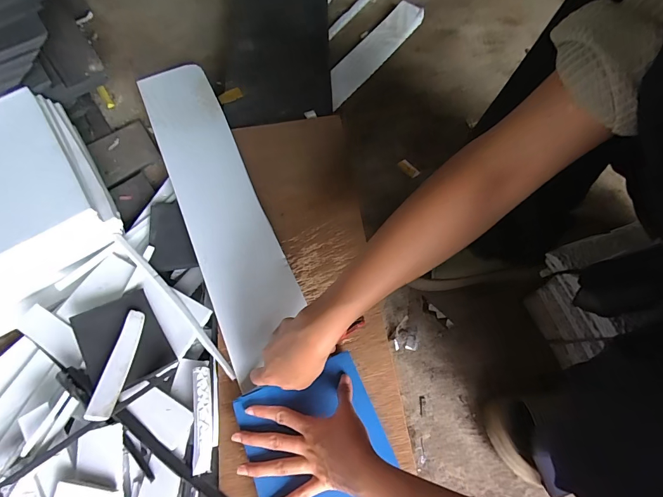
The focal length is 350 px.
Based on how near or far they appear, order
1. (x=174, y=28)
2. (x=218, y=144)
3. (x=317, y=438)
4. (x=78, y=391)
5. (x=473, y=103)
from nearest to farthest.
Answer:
1. (x=317, y=438)
2. (x=78, y=391)
3. (x=218, y=144)
4. (x=473, y=103)
5. (x=174, y=28)

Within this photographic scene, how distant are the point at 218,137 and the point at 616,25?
561 millimetres

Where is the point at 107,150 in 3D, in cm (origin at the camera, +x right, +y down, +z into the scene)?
(-43.3, -18.9, 68.5)

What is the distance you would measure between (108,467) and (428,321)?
458 millimetres

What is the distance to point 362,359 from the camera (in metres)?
0.464

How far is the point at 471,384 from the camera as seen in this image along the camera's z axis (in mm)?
508

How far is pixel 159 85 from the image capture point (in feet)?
2.180

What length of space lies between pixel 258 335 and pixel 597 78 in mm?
422

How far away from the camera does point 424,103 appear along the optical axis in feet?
2.504

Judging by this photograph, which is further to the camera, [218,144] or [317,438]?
[218,144]

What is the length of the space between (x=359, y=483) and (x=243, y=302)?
26.8 centimetres

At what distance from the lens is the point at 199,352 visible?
493 mm

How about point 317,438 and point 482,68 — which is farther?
point 482,68

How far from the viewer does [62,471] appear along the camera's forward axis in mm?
410

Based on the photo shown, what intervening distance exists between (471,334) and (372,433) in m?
0.246

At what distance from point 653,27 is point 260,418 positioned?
1.484 ft

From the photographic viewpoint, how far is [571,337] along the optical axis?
495mm

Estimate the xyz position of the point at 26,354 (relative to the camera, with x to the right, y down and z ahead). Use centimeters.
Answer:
(-42.1, 14.6, 49.0)

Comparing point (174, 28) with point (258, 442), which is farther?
point (174, 28)

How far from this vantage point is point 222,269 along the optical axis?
0.509 meters

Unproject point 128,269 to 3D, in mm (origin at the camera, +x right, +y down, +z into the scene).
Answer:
(-301, 32, 526)

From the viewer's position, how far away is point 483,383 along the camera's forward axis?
506 millimetres

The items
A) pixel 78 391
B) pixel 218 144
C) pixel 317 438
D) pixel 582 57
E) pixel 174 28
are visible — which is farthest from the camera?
pixel 174 28
